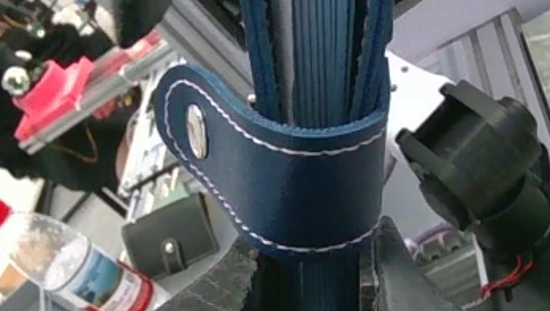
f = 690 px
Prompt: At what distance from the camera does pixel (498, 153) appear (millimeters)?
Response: 441

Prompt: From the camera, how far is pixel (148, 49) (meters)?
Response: 1.302

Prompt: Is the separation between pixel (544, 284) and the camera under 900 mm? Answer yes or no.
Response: yes

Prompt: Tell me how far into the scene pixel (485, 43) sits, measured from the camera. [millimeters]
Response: 722

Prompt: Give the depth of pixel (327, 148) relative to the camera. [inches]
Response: 4.2

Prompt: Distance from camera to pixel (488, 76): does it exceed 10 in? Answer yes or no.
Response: yes

